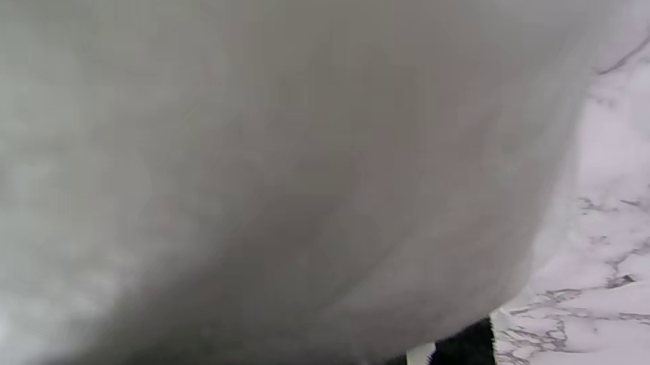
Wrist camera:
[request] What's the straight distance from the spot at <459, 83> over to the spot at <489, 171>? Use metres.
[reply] 0.029 metres
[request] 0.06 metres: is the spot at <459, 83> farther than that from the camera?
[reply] yes
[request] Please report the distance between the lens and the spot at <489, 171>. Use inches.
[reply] 4.1 inches
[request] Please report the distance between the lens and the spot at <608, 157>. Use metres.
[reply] 0.141 metres
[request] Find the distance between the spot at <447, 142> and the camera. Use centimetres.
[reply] 9.6 centimetres
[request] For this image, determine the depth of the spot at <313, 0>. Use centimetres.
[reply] 7.4 centimetres
